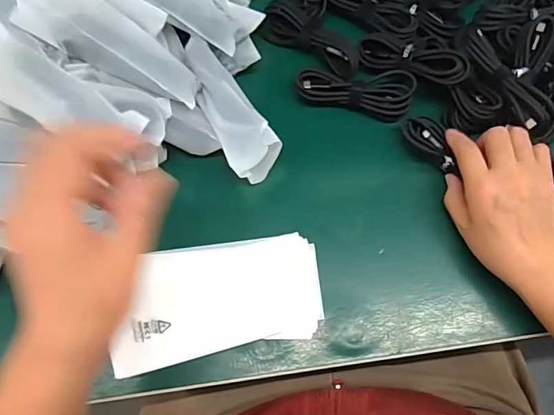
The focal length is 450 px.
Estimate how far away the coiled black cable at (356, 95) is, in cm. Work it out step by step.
Edge pixels: (296, 92), (415, 92)
Physical size ≈ 11.4 cm
Size in pixels = 415 - 296 = 119 px
Depth = focal length * physical size / size in pixels = 450 * 11.4 / 119 = 43.1 cm
